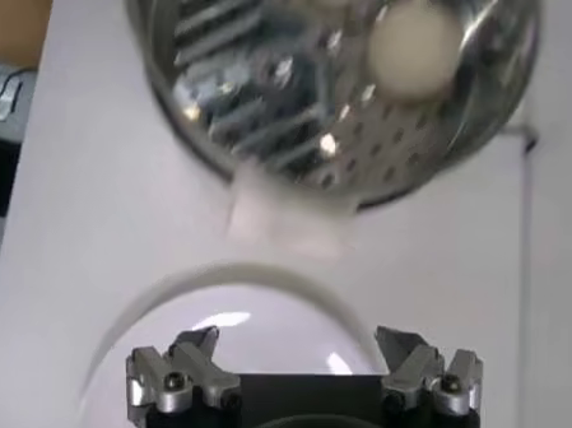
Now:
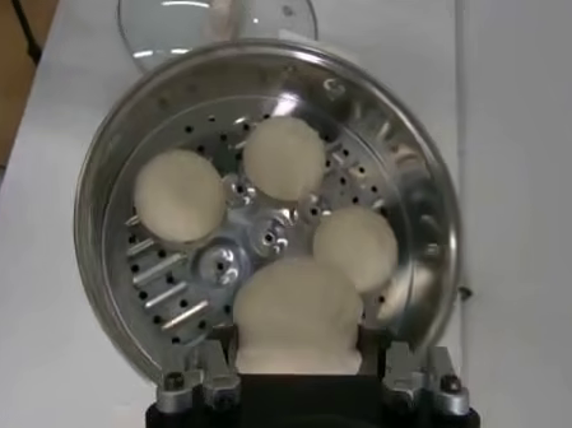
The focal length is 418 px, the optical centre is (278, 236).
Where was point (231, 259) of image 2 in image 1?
[282, 61]
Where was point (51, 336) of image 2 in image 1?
[104, 178]
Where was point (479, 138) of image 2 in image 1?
out of view
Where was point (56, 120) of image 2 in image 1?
out of view
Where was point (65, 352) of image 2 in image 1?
[118, 192]
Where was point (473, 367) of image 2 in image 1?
[534, 219]
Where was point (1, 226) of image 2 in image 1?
[49, 72]
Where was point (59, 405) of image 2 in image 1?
[115, 241]
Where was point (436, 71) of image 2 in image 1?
out of view
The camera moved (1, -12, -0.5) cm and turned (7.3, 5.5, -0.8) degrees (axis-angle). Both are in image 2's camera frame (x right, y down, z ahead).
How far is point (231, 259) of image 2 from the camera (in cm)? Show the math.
Same point in image 1: (282, 61)
Lens distortion: small
With the camera's turn undone = (282, 61) rotated by (-7.3, -5.5, 0.8) degrees = (244, 120)
Disparity in y = 120 - 259 = -139 px
Pixels from centre = 120 - 236 = -116 px
Depth = (focal length × move down - pixels from centre × move ahead) / disparity = (418 × (-12) - (-116) × (-0.5)) / (-139) = (-5016 - 58) / (-139) = -5074 / (-139) = 36.5 cm
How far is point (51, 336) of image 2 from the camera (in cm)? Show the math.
Same point in image 1: (104, 178)
Lens distortion: small
With the camera's turn undone = (104, 178) rotated by (-7.3, -5.5, 0.8) degrees = (57, 227)
Disparity in y = 227 - 336 = -109 px
Pixels from centre = 227 - 236 = -9 px
Depth = (focal length × move down - pixels from centre × move ahead) / disparity = (418 × (-12) - (-9) × (-0.5)) / (-109) = (-5016 - 4.5) / (-109) = -5020.5 / (-109) = 46.1 cm
